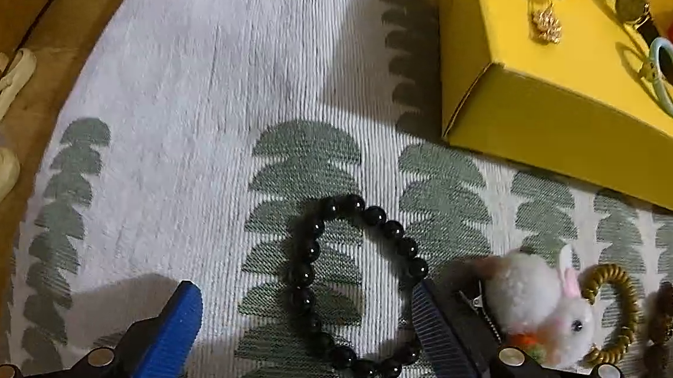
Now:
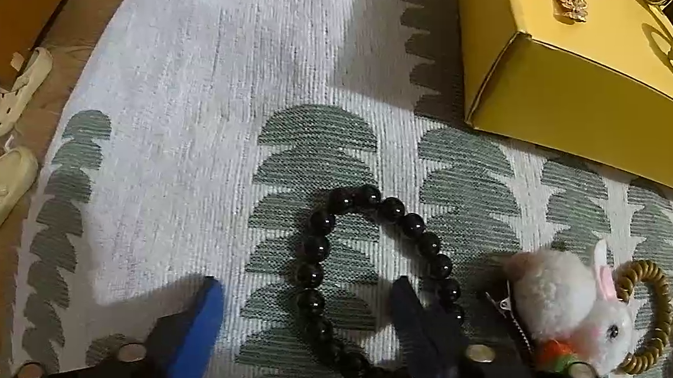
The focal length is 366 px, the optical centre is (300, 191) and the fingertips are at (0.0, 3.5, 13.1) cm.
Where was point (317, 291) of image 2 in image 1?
[309, 289]
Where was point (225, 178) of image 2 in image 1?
[223, 186]
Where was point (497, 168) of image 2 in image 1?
[470, 180]
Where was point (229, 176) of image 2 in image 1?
[226, 184]
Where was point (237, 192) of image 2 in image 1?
[233, 199]
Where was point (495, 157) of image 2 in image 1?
[469, 170]
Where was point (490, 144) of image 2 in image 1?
[464, 158]
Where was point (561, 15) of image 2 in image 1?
[535, 36]
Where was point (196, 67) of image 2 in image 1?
[193, 80]
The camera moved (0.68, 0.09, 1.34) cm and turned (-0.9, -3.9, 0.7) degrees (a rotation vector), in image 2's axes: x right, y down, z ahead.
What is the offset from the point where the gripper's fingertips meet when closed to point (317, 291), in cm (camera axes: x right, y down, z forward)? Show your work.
Match in image 1: (309, 289)
Lens distortion: small
Without the rotation = (309, 289) rotated by (0.9, 3.9, -0.7) degrees = (335, 283)
Disparity in x = 335 - 317 = 18 px
Pixels from centre = 335 - 300 = 35 px
Depth = (focal length * move right - pixels from centre * move ahead) / disparity = (366 * 0.68 - 35 * 1.34) / 18 = (248.88 - 46.9) / 18 = 201.98 / 18 = 11.2 cm
Right of the camera = (x - centre x) * depth / focal length = (317 - 300) * 11.2 / 366 = 0.5 cm
Down from the camera = (y - centre y) * depth / focal length = (291 - 191) * 11.2 / 366 = 3.1 cm
Offset = (right, down, depth) - fingertips = (0.5, 3.1, 11.2) - (0.0, 3.5, 13.1) = (0.5, -0.4, -1.9) cm
Between the fingers? yes
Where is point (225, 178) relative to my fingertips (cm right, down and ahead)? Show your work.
Match in image 1: (223, 186)
Lens distortion: small
Without the rotation = (223, 186) rotated by (0.9, 3.9, -0.7) degrees = (249, 181)
Disparity in x = 249 - 225 = 24 px
Pixels from centre = 249 - 300 = -51 px
Depth = (focal length * move right - pixels from centre * move ahead) / disparity = (366 * 0.68 - (-51) * 1.34) / 24 = (248.88 - (-68.34)) / 24 = 317.22 / 24 = 13.2 cm
Right of the camera = (x - centre x) * depth / focal length = (225 - 300) * 13.2 / 366 = -2.7 cm
Down from the camera = (y - centre y) * depth / focal length = (178 - 191) * 13.2 / 366 = -0.5 cm
Offset = (right, down, depth) - fingertips = (-2.7, -0.5, 13.2) - (0.0, 3.5, 13.1) = (-2.7, -4.0, 0.1) cm
Between the fingers? no
